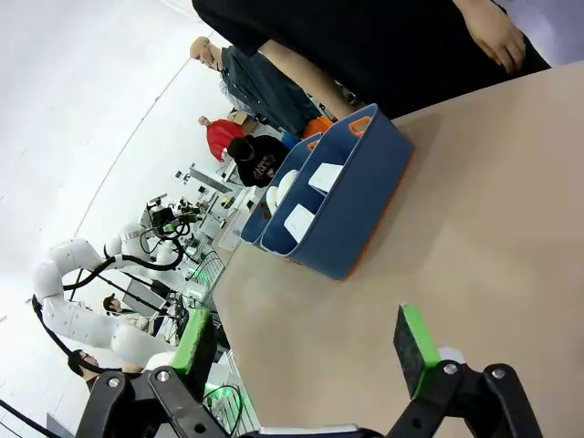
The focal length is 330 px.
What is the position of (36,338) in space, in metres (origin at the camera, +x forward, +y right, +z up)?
(3.178, -3.327, -1.460)

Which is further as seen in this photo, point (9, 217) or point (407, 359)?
point (9, 217)

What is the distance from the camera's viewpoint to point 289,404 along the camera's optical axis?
0.41 meters

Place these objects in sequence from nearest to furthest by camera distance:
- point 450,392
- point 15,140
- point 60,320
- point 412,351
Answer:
point 450,392, point 412,351, point 60,320, point 15,140

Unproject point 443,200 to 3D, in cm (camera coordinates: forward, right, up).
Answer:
(37.6, 18.6, 3.1)

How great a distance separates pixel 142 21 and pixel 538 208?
17.535 feet

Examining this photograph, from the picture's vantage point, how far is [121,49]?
3.87 metres

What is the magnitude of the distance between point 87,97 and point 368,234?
487.0 centimetres

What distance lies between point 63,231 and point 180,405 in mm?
4999

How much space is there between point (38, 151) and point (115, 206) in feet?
4.95

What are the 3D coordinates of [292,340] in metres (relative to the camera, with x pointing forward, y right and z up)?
(0.506, 0.000, -0.184)

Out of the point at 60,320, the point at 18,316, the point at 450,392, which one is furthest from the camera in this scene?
the point at 18,316

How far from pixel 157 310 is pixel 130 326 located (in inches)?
69.44

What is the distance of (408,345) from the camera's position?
4.51 inches

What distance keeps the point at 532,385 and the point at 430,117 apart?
1.476ft

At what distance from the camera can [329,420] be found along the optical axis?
327mm

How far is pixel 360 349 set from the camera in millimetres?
359

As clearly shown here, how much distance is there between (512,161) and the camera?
0.30 m

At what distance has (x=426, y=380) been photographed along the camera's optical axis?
94 millimetres

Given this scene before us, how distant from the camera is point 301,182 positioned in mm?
632

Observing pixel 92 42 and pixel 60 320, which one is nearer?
pixel 60 320

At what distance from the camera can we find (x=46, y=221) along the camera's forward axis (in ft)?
12.51
